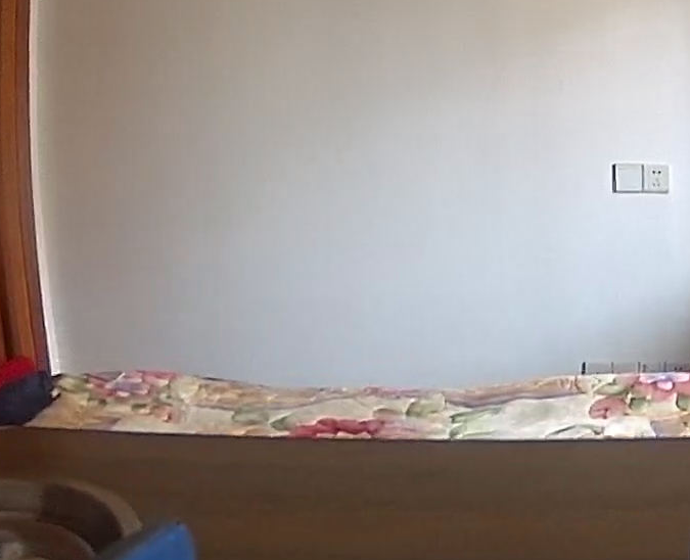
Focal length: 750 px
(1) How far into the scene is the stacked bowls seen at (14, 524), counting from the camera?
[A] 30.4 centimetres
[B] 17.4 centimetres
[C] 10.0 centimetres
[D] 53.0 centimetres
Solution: A
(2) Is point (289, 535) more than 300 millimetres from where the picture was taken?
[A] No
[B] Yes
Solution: B
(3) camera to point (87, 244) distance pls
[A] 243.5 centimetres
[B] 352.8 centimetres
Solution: A
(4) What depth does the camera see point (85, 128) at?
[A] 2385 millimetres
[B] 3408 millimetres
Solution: A
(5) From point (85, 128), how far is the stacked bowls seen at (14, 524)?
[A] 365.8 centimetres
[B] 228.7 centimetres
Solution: B
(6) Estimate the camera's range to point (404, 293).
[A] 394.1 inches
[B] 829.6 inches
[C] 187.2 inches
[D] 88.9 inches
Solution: D
